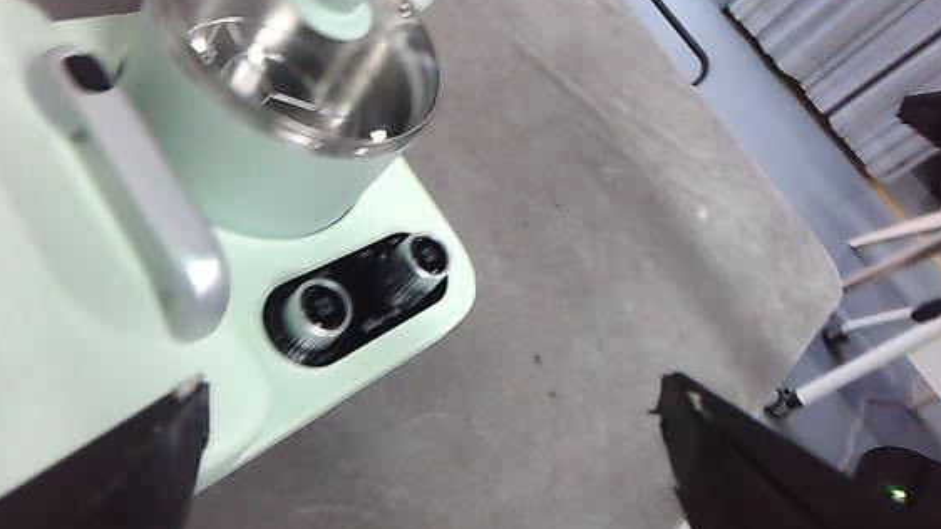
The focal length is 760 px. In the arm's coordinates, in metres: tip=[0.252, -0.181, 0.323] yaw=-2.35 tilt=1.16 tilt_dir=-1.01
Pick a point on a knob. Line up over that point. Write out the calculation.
Knob: at (318, 305)
Spot straight below the gripper: below the picture
Offset right in the picture ~ 0.043 m
Offset up in the picture ~ 0.170 m
Picture right, in the arm's axes = (cos(yaw), sin(yaw)) = (cos(-2.35), sin(-2.35)) = (-0.703, -0.711)
Picture up, in the arm's axes = (-sin(yaw), cos(yaw)) = (0.711, -0.703)
Move = offset right * picture right + offset up * picture up = 0.043 * (-0.703, -0.711) + 0.170 * (0.711, -0.703) = (0.091, -0.150) m
New position = tip + move = (0.252, -0.181) + (0.091, -0.150) = (0.343, -0.331) m
Length of the move = sqrt(0.091**2 + (-0.150)**2) = 0.175 m
Lined up already (within 0.02 m)? 0.175 >= 0.02, so no
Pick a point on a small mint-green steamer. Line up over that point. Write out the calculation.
Small mint-green steamer: at (282, 12)
Spot straight below the gripper: below the picture
Offset right in the picture ~ -0.022 m
Offset up in the picture ~ 0.277 m
Picture right, in the arm's axes = (cos(yaw), sin(yaw)) = (cos(-2.35), sin(-2.35)) = (-0.703, -0.711)
Picture up, in the arm's axes = (-sin(yaw), cos(yaw)) = (0.711, -0.703)
Move = offset right * picture right + offset up * picture up = -0.022 * (-0.703, -0.711) + 0.277 * (0.711, -0.703) = (0.212, -0.179) m
New position = tip + move = (0.252, -0.181) + (0.212, -0.179) = (0.464, -0.360) m
Length of the move = sqrt(0.212**2 + (-0.179)**2) = 0.277 m
Lined up already (within 0.02 m)? 0.277 >= 0.02, so no
